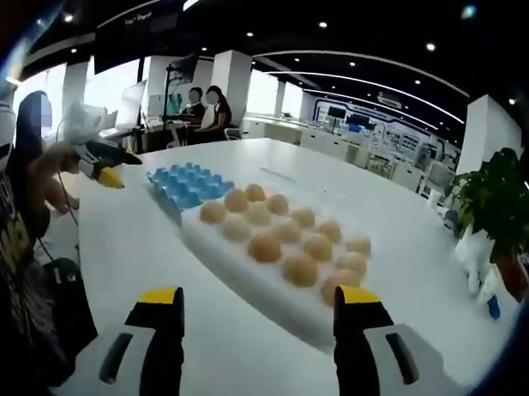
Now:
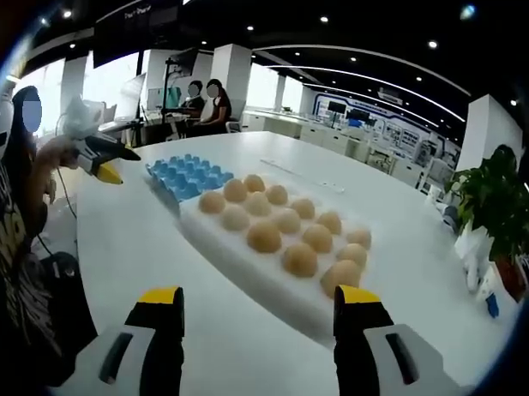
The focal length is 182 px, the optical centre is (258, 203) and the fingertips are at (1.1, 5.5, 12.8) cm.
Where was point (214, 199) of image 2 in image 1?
[215, 208]
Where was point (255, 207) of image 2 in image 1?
[256, 216]
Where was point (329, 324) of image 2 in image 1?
[329, 330]
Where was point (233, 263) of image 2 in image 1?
[234, 272]
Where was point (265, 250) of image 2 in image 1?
[265, 260]
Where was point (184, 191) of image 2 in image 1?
[186, 201]
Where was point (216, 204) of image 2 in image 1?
[217, 214]
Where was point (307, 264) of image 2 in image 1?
[307, 273]
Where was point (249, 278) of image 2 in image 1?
[249, 287]
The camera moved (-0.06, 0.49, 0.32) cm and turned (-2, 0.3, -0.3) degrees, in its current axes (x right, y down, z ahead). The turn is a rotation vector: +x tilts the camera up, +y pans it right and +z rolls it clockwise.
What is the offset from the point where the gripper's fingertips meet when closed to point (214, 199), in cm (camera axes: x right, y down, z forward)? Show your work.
Same point in image 1: (215, 208)
Lens distortion: small
Without the rotation = (215, 208) rotated by (2, -0.3, 0.3) degrees = (214, 201)
Shift in y = 201 − 199 = 2 px, too small to triangulate
Depth ≈ 26.0 cm
Right of the camera ≈ -6.4 cm
Down from the camera ≈ -0.7 cm
Offset = (right, down, depth) − fingertips = (-6.4, -0.7, 26.0) − (1.1, 5.5, 12.8) = (-7.5, -6.2, 13.2) cm
Between the fingers? no
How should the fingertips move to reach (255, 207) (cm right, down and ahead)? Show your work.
Same point in image 1: (256, 216)
Lens distortion: small
Without the rotation = (256, 216) rotated by (2, -0.3, 0.3) degrees = (255, 210)
Shift in y = 210 − 207 = 3 px, too small to triangulate
Depth ≈ 26.5 cm
Right of the camera = (x − centre x) × depth / focal length = (255 − 258) × 26.5 / 182 = -0.4 cm
Down from the camera = (y − centre y) × depth / focal length = (207 − 203) × 26.5 / 182 = 0.6 cm
Offset = (right, down, depth) − fingertips = (-0.4, 0.6, 26.5) − (1.1, 5.5, 12.8) = (-1.5, -4.9, 13.7) cm
Between the fingers? no
